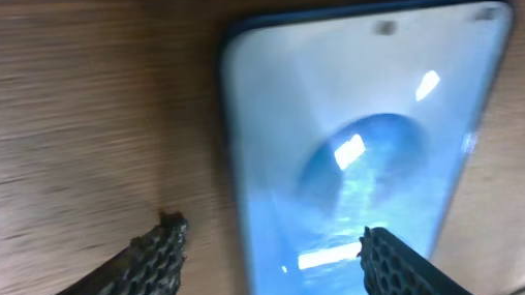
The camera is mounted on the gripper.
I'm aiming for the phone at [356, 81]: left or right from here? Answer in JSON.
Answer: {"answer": "right"}
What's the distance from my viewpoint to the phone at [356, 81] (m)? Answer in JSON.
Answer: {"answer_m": 0.076}
